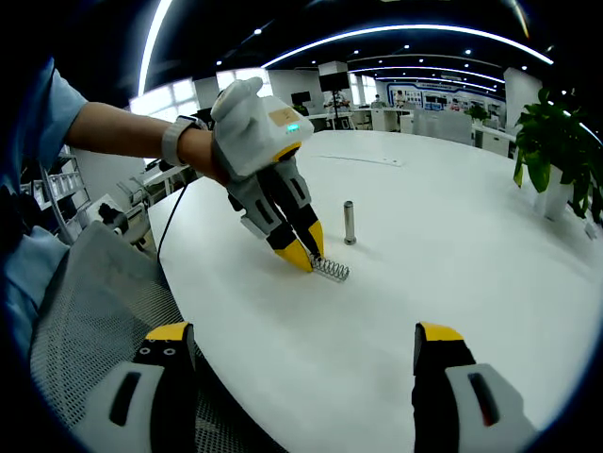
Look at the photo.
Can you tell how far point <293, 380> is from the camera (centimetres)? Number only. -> 13.4
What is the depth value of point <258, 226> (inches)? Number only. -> 7.6
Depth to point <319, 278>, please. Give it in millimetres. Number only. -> 226
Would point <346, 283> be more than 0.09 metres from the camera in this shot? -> yes
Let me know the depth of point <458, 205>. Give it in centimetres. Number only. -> 29.4
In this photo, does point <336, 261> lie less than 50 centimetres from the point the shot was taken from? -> yes
